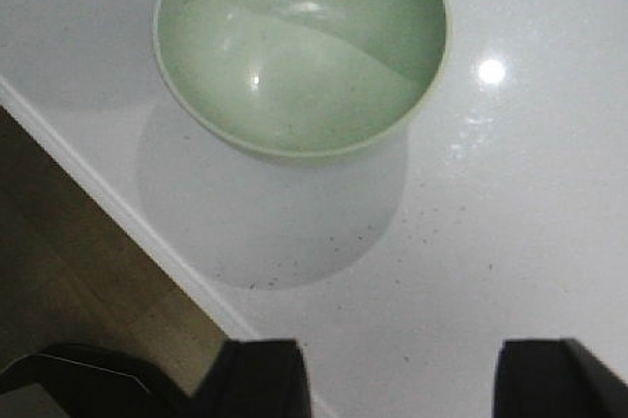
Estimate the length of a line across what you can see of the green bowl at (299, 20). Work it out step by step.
True span: about 12.2 cm
Edges: (154, 31), (446, 31)
Span in the image = 446 - 154 = 292 px
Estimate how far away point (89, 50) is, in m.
0.360
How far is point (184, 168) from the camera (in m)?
0.338
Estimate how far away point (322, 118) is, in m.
0.340
